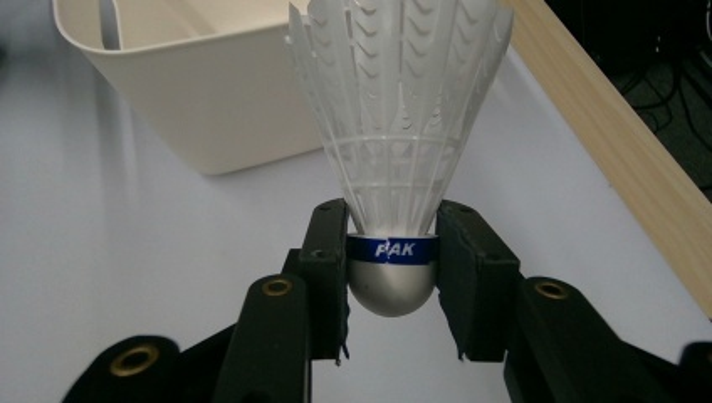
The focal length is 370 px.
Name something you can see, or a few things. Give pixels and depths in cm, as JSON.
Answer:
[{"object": "bin", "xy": [193, 83], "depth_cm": 20.5}, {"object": "white plastic shuttlecock", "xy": [395, 126], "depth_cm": 8.2}, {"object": "wooden strip", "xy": [622, 143], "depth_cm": 37.4}]

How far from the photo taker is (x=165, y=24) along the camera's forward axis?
33.1 centimetres

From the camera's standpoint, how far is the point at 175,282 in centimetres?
27.7

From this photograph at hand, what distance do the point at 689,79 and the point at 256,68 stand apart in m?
1.725

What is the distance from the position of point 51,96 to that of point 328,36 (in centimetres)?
39.4

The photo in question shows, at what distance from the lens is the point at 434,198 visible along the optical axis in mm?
90

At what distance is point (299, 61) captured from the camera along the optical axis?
0.084m

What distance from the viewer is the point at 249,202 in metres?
0.306

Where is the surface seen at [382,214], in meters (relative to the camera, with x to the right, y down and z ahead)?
(0.007, 0.003, 0.090)

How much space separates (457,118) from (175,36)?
0.353 meters

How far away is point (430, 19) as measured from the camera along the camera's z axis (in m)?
0.075

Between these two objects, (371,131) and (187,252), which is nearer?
(371,131)

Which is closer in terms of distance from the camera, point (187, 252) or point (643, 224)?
point (187, 252)

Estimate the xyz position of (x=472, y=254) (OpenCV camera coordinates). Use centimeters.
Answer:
(2.4, 1.1, 7.4)

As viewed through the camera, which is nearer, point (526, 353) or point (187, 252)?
point (526, 353)

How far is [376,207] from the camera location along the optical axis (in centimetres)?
8.9

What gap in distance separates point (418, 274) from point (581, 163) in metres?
0.315

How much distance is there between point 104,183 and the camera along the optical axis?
1.017 feet
